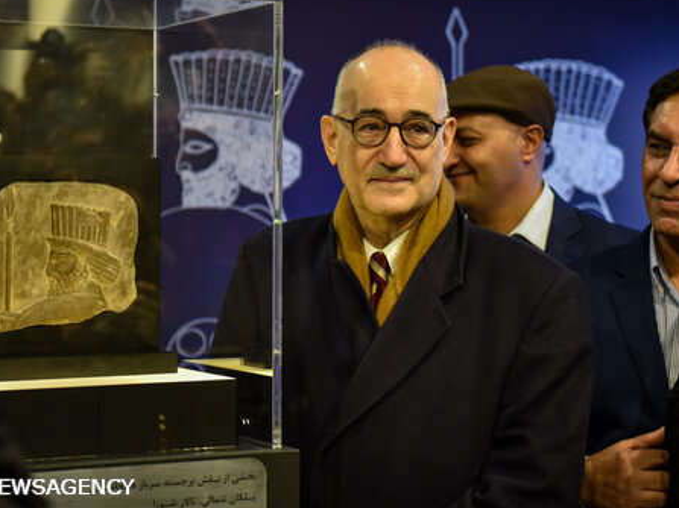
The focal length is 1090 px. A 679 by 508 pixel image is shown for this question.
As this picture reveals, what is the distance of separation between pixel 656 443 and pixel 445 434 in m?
0.51

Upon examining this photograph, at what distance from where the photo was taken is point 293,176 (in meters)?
3.40

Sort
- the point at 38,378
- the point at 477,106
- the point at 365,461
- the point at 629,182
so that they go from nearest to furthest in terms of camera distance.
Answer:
the point at 38,378 → the point at 365,461 → the point at 477,106 → the point at 629,182

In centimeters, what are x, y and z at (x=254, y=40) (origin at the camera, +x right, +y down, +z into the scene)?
(-13, -33, 168)

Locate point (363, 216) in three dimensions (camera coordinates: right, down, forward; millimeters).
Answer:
(45, -71, 2028)

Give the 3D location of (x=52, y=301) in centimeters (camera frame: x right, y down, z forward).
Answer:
(-41, 7, 155)

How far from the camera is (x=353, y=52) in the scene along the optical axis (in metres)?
3.44

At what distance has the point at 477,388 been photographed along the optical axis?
1845 mm

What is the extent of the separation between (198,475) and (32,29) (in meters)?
0.68

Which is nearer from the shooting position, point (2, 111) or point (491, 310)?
point (2, 111)

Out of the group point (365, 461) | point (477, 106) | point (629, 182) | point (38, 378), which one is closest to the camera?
point (38, 378)

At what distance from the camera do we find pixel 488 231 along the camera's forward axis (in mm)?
2026

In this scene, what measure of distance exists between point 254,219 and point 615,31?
2396mm

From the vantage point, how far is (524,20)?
360cm

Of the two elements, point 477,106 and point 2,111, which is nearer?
point 2,111

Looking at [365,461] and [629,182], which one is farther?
[629,182]

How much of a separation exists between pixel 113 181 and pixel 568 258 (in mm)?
1527

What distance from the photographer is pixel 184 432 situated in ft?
5.10

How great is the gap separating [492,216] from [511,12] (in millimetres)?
973

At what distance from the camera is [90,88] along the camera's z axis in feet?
5.29

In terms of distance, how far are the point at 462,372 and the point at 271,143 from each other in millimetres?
517

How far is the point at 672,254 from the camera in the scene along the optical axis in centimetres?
234

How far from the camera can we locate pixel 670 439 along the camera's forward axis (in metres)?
1.99
